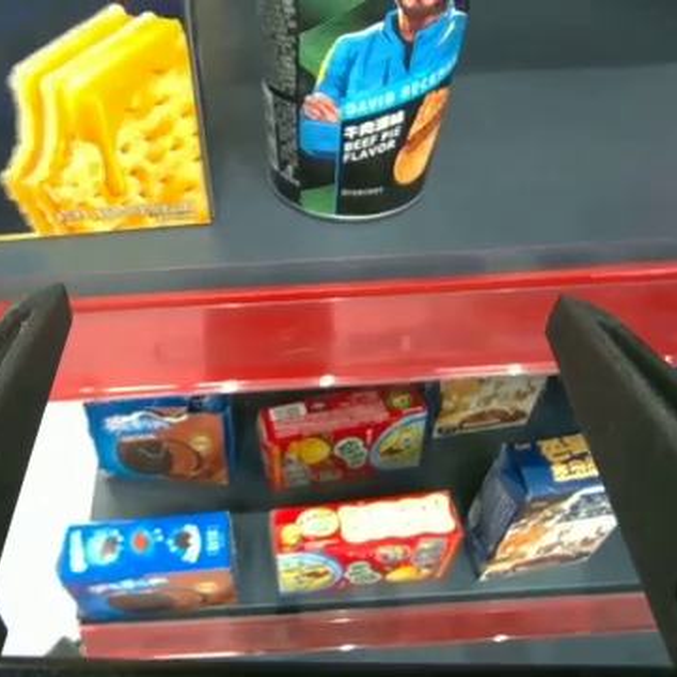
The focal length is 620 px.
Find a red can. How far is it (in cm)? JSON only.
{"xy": [386, 538], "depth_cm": 52.4}
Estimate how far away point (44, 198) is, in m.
0.26
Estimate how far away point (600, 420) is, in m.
0.11
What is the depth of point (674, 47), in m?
0.34
